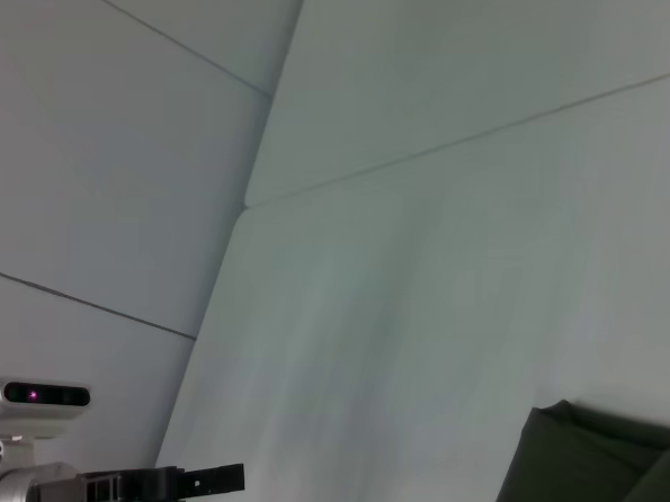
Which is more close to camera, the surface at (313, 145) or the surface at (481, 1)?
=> The surface at (481, 1) is nearer the lens.
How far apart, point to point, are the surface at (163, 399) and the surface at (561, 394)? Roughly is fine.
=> My estimate is 687 mm.
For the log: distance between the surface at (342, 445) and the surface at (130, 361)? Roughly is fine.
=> roughly 470 mm
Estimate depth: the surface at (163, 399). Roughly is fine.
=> Close to 983 mm.
